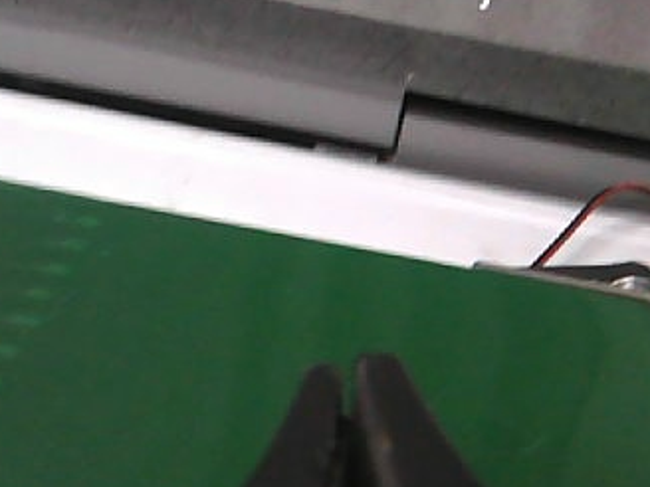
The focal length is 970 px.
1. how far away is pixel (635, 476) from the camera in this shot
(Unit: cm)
30.7
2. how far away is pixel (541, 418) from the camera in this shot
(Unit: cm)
32.3
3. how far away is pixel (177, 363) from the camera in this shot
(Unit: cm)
32.2
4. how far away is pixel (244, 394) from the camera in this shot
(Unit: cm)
31.5
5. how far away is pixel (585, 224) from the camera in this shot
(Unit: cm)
54.8
